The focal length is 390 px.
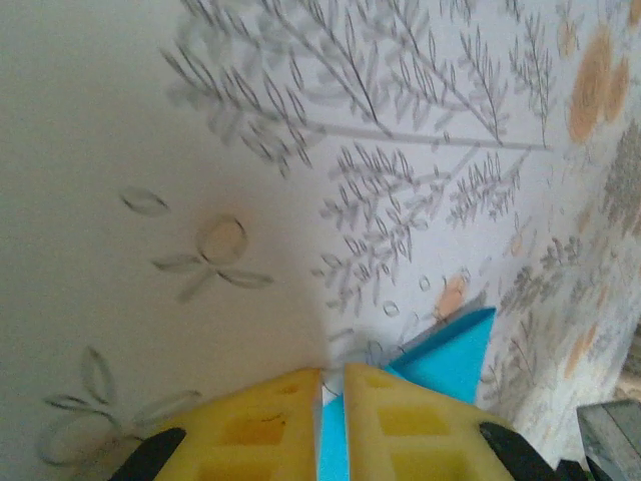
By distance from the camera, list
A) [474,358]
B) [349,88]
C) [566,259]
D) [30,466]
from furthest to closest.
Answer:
[566,259] > [474,358] > [349,88] > [30,466]

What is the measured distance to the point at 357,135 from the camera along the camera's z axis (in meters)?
0.08

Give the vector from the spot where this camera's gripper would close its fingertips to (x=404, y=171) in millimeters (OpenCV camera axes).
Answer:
(18, -51, 2)

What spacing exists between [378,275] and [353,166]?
1.20 inches

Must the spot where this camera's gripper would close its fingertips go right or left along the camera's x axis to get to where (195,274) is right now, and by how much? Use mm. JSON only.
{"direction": "left", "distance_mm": 23}

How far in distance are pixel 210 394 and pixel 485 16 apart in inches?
4.41

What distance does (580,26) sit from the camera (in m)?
0.14

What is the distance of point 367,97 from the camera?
0.264 feet

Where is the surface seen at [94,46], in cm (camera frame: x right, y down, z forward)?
(-2.8, -2.4, 4.7)

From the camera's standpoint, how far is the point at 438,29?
90mm

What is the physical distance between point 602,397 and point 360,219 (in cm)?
58.0

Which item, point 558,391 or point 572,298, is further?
point 558,391

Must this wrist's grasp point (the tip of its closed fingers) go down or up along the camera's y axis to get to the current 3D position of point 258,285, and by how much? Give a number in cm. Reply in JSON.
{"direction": "up", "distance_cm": 2.6}

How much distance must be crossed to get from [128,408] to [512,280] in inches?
6.02

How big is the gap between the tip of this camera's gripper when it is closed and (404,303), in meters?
0.03

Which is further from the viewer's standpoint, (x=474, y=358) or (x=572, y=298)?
(x=572, y=298)

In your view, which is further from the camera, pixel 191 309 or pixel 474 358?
pixel 474 358

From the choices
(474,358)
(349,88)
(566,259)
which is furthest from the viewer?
(566,259)

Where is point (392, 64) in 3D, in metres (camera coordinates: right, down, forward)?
(0.015, -0.038, 0.083)

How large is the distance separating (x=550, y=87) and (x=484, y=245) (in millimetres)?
63

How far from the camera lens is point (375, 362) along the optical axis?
0.11m

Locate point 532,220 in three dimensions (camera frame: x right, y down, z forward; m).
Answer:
(0.088, -0.008, 0.163)

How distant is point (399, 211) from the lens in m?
0.10

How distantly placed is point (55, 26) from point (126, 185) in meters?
0.02

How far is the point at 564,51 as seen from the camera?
141 mm

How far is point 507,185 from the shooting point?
13.7 cm

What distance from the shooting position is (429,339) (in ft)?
0.42
